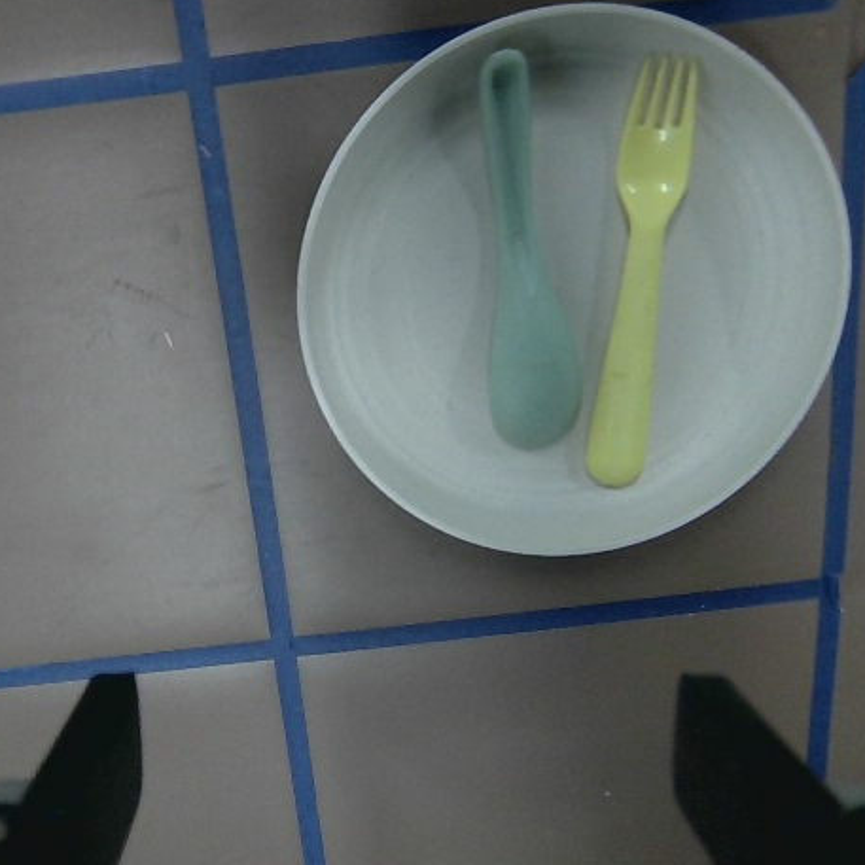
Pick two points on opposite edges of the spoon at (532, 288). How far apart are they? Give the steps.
Actual size ≈ 14.6 cm
Endpoints: (526, 64), (537, 446)
Size in pixels = √((537 − 526)² + (446 − 64)²) = 382 px
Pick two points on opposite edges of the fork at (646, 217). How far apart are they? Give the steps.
Actual size ≈ 16.1 cm
Endpoints: (608, 486), (669, 56)
Size in pixels = √((669 − 608)² + (486 − 56)²) = 434 px
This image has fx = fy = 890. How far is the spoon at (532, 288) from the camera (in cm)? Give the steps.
Depth = focal length × actual size ÷ size in pixels = 890 × 14.6 ÷ 382 = 34.0 cm
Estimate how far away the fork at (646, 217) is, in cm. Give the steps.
Depth = focal length × actual size ÷ size in pixels = 890 × 16.1 ÷ 434 = 33.0 cm
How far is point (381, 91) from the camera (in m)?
0.322
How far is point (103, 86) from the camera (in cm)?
31.7
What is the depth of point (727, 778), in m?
0.116
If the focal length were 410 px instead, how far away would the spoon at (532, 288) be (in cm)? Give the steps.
Depth = focal length × actual size ÷ size in pixels = 410 × 14.6 ÷ 382 = 15.7 cm
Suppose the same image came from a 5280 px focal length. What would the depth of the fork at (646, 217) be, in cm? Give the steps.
Depth = focal length × actual size ÷ size in pixels = 5280 × 16.1 ÷ 434 = 195.9 cm
